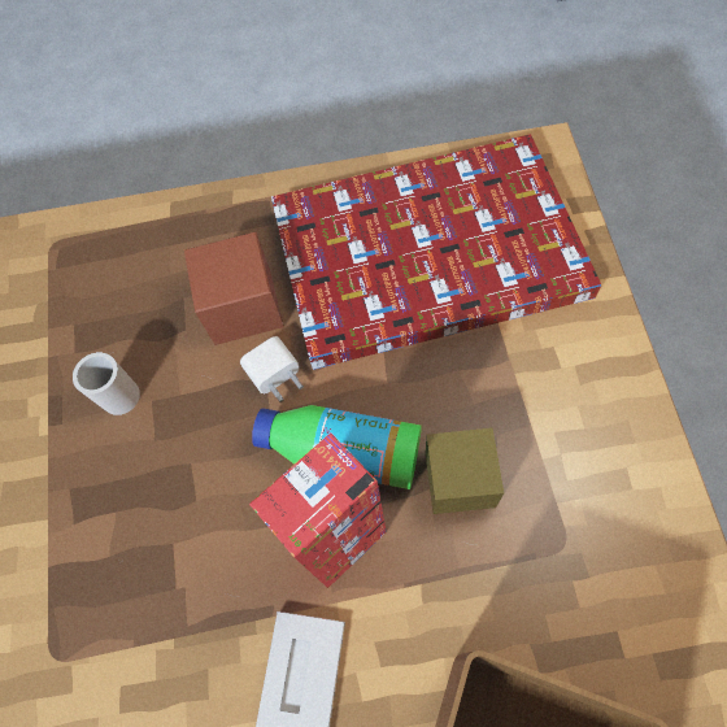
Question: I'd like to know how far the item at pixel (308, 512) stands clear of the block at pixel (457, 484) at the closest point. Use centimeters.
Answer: 3.8

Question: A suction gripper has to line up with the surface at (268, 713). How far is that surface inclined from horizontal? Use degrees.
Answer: 0

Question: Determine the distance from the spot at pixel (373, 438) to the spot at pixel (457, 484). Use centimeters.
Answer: 6.8

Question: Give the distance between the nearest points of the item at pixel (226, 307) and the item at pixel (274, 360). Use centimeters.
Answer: 1.7

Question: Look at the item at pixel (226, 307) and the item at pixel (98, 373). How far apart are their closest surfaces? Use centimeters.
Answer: 7.1

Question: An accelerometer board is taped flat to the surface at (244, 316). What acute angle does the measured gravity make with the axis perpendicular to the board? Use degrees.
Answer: 90

